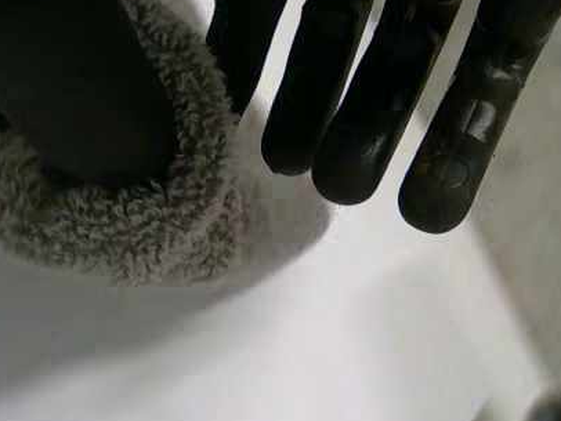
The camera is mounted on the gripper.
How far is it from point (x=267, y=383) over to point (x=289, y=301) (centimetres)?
5.1 centimetres.
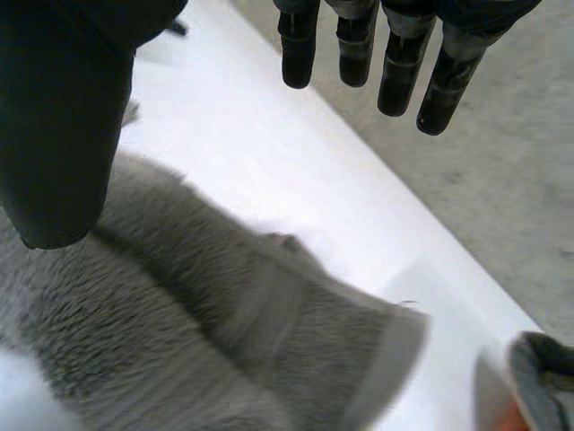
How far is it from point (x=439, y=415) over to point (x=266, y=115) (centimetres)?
40.8 centimetres.
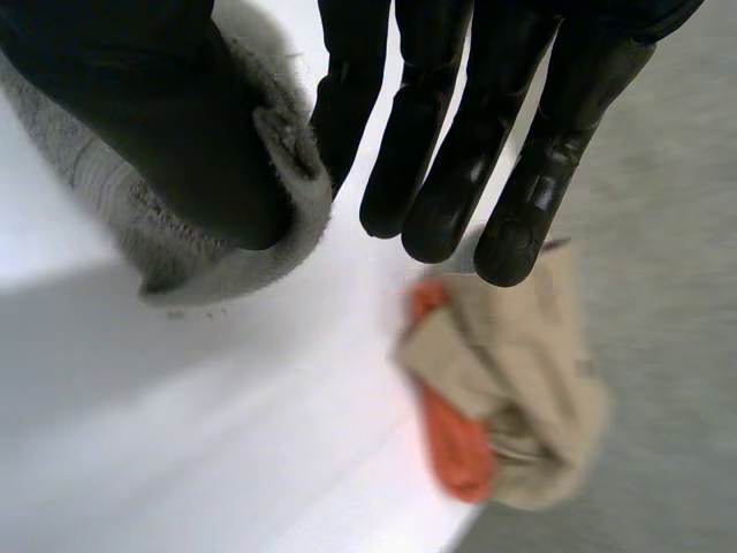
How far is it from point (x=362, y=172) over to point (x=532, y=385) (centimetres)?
24.5 centimetres.
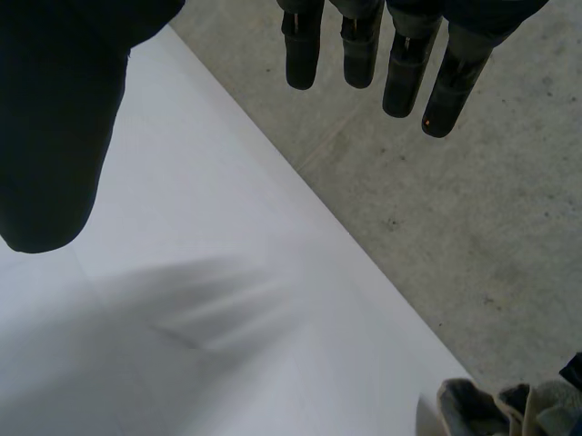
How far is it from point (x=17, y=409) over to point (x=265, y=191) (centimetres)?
40.1 centimetres.
